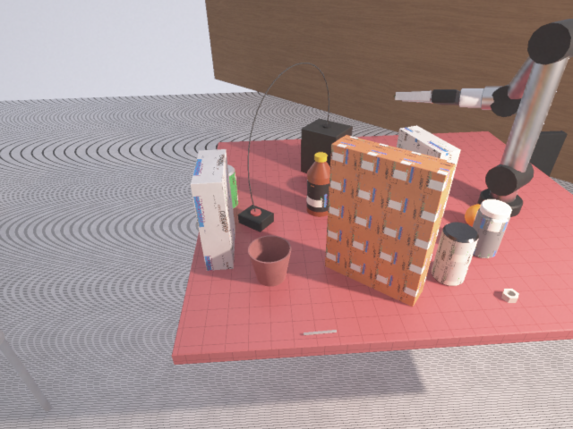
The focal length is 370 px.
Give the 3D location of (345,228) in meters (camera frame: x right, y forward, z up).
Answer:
(0.116, 0.742, -0.028)

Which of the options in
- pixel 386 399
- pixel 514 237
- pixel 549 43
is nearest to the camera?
pixel 549 43

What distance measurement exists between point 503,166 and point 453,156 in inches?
5.90

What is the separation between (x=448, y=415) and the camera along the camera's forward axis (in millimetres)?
1448

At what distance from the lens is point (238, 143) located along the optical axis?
4.590ft

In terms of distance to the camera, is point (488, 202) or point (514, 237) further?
point (514, 237)

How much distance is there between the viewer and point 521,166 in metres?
0.911

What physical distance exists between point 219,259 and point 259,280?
10.0 centimetres

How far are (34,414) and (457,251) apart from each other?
1.688 metres

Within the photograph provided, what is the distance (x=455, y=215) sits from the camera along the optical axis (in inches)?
38.81

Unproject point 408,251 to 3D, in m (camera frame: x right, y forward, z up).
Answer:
(0.220, 0.675, -0.067)

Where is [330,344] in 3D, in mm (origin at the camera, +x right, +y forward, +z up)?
(79, 665, -232)

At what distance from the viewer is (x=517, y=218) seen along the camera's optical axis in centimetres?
97.1

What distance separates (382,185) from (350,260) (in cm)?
20.0

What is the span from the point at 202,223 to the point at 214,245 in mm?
59

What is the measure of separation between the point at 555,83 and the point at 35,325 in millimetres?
2248

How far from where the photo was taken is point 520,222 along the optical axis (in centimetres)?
95.5

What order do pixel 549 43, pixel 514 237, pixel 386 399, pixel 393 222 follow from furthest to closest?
pixel 386 399 > pixel 514 237 > pixel 549 43 > pixel 393 222

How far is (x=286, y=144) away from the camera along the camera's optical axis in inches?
54.52

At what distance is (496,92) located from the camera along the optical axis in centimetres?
97.3

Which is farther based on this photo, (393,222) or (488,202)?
(488,202)

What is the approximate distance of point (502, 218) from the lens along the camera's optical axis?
77.9cm
